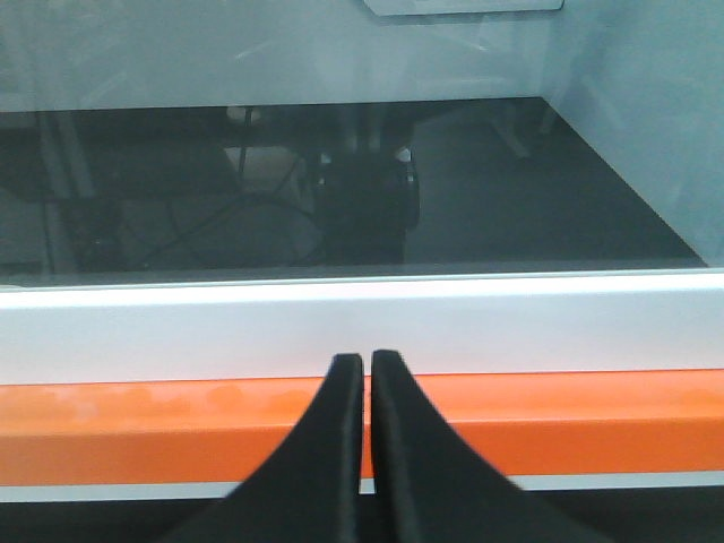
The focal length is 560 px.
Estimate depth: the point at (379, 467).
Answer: approximately 9.7 cm
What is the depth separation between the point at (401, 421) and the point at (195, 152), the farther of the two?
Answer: approximately 62.4 cm
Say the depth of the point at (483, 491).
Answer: approximately 6.9 cm
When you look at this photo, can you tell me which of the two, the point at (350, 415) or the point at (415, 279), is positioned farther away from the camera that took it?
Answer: the point at (415, 279)
